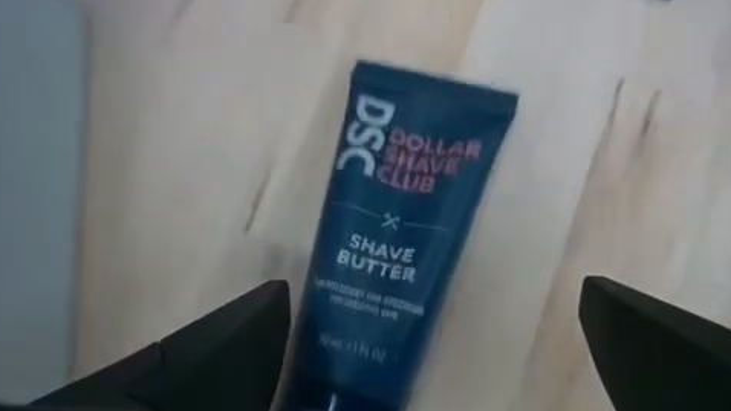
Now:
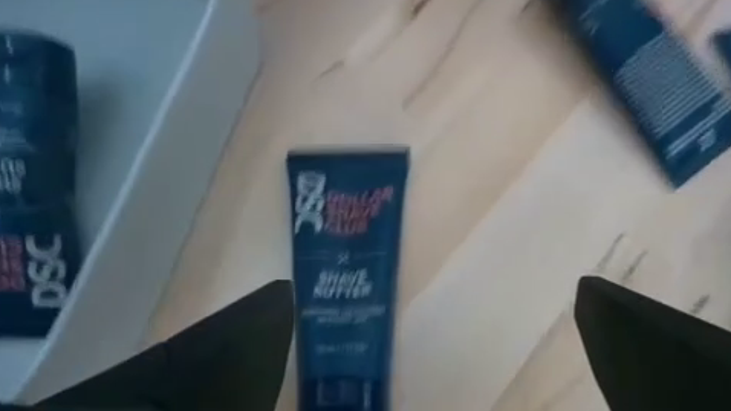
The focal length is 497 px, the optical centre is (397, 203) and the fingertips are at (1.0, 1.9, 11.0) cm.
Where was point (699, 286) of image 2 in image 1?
out of view
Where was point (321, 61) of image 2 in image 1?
[166, 0]
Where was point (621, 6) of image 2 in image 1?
out of view
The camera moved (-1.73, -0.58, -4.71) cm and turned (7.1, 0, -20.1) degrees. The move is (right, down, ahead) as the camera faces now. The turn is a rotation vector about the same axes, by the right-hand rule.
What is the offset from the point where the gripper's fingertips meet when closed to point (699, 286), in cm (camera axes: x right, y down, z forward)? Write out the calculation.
In image 1: out of view, so can't triangulate
Depth ≈ 18.4 cm
Right of the camera = (x − centre x) × depth / focal length = (699 − 397) × 18.4 / 497 = 11.2 cm
Down from the camera = (y − centre y) × depth / focal length = (286 − 203) × 18.4 / 497 = 3.1 cm
Offset = (right, down, depth) − fingertips = (11.2, 3.1, 18.4) − (1.0, 1.9, 11.0) = (10.2, 1.2, 7.4) cm
If I closed now, would that point be between the fingertips? no
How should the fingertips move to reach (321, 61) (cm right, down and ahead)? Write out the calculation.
In image 1: (166, 0)
Lens distortion: small
With the camera's turn undone = (166, 0) rotated by (-7.1, 0, 20.1) degrees = (247, 5)
Disparity in x = 247 − 321 = -74 px
Pixels from centre = 247 − 397 = -150 px
Depth = (focal length × move right − pixels from centre × move ahead) / disparity = (497 × (-1.73) − (-150) × (-4.71)) / (-74) = (-859.81 − 706.5) / (-74) = -1566.31 / (-74) = 21.2 cm
Right of the camera = (x − centre x) × depth / focal length = (321 − 397) × 21.2 / 497 = -3.2 cm
Down from the camera = (y − centre y) × depth / focal length = (61 − 203) × 21.2 / 497 = -6.1 cm
Offset = (right, down, depth) − fingertips = (-3.2, -6.1, 21.2) − (1.0, 1.9, 11.0) = (-4.2, -8.0, 10.2) cm
If I closed now, would that point be between the fingertips? no
